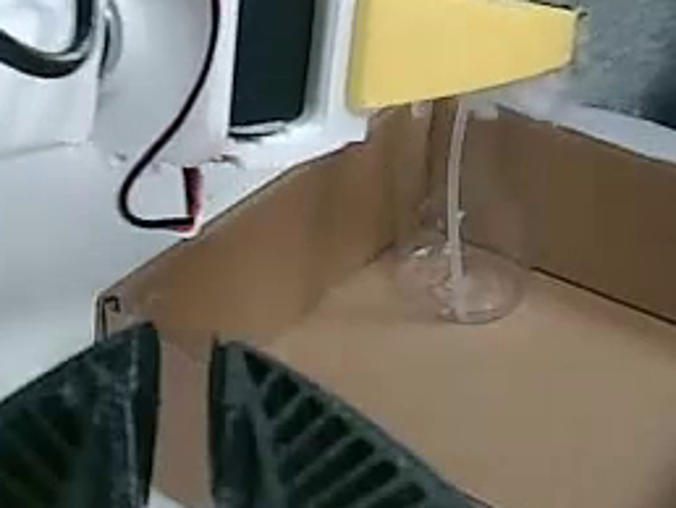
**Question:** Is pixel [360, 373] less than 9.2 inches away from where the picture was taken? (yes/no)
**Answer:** no

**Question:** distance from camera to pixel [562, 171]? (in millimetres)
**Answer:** 370 millimetres

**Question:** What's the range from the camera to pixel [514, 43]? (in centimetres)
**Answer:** 27.7 centimetres

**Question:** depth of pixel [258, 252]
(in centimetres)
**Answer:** 32.8 centimetres

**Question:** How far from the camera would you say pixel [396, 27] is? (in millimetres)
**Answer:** 236 millimetres

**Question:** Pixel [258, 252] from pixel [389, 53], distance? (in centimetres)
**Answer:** 10.4 centimetres

